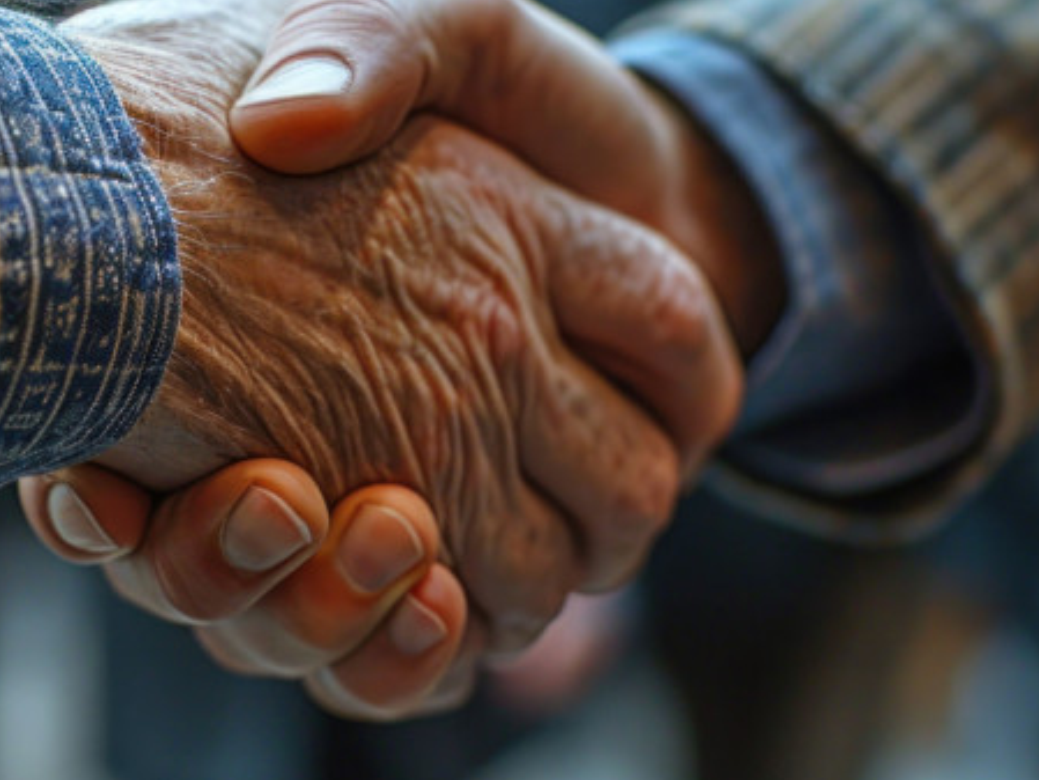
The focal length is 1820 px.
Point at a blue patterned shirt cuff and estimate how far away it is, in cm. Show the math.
Location: (61, 248)
Edges: (28, 17), (89, 457)
Apparent size = √((89 - 28)² + (457 - 17)²) = 444 px
True size ≈ 8.0 cm
Depth = focal length × true size / apparent size = 1820 × 8.0 / 444 = 32.8 cm
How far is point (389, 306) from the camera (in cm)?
39.4
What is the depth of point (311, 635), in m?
0.380
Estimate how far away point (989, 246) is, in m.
0.450
